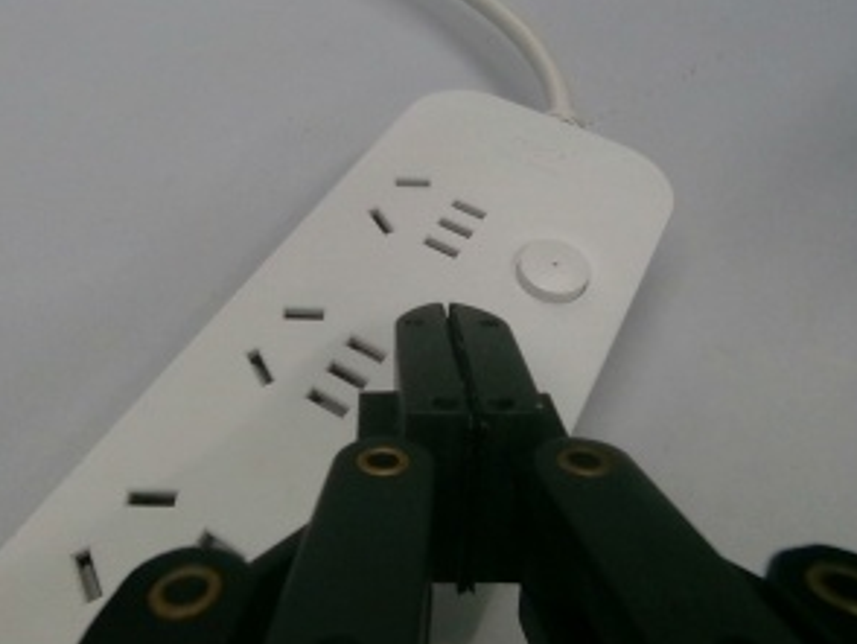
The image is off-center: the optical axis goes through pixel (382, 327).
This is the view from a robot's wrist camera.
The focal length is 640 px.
Can you work out the 3D position of the round button relative to the camera? Please use x right, y up, z forward and give the numbers in cm.

(3.4, 1.2, 12.5)

quick one: x, y, z of the white plastic power strip from the camera in cm? axes x right, y up, z forward.

(2.4, 2.4, 13.5)

